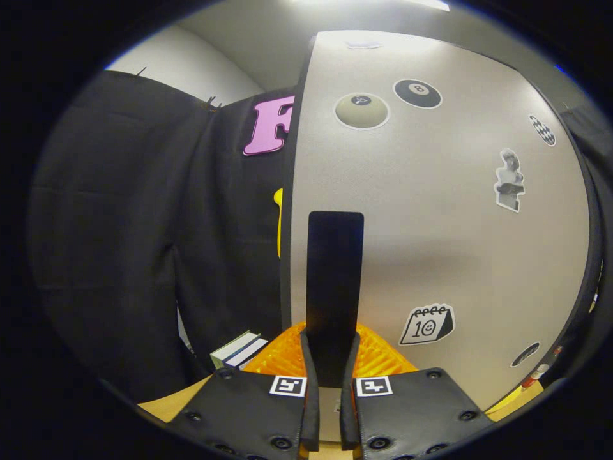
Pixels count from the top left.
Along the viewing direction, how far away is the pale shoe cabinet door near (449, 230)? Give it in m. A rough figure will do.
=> Roughly 0.13m from the viewpoint.
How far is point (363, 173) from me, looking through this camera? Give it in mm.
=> Roughly 152mm from the viewpoint.
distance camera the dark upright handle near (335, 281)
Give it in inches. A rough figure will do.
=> The dark upright handle near (335, 281) sits about 5in away.
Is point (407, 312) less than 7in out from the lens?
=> yes
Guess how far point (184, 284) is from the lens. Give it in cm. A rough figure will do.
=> Approximately 72cm.
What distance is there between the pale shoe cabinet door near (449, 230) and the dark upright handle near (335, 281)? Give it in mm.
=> It comes to 98mm.
